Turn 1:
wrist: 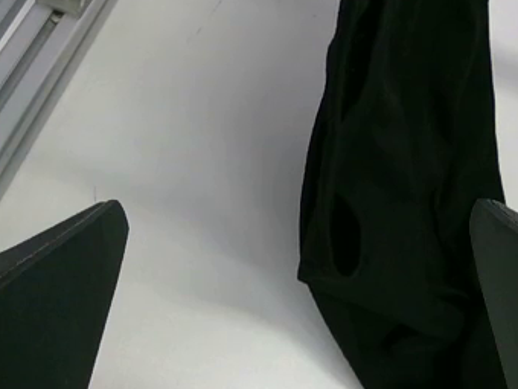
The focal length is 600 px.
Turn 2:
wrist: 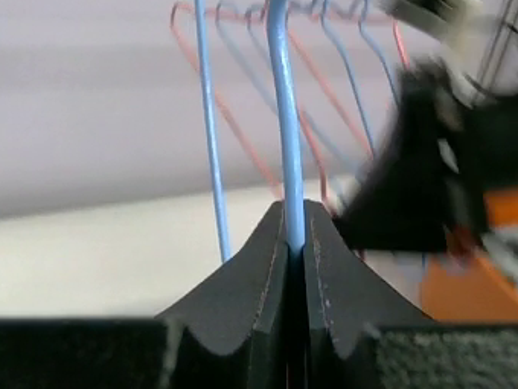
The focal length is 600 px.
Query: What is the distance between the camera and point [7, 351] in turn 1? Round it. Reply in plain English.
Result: It's about 0.10 metres away.
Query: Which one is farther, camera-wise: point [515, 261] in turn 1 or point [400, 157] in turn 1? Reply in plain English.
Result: Point [400, 157] in turn 1 is the more distant one.
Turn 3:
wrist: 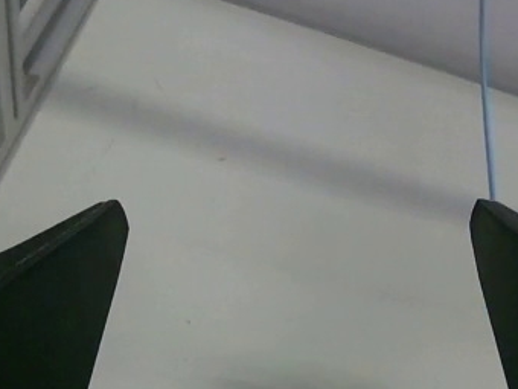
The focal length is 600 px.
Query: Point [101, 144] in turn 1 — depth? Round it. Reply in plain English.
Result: Roughly 0.45 metres.
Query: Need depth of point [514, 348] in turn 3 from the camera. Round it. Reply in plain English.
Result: It's 0.12 metres away.
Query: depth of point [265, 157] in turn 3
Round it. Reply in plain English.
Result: Approximately 0.66 metres.
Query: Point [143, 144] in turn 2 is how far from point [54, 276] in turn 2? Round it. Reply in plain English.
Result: Estimated: 0.23 metres.
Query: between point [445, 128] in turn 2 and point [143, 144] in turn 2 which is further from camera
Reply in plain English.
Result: Point [143, 144] in turn 2 lies farther out.
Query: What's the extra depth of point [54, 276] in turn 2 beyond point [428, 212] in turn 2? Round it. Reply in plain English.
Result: Point [54, 276] in turn 2 is 0.46 metres farther back.
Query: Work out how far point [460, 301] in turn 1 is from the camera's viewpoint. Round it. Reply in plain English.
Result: Looks like 0.41 metres.
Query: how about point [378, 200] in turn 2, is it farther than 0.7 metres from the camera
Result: No
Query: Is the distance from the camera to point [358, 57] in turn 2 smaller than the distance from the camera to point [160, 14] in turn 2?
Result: No
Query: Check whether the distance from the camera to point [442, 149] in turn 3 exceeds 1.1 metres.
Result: No
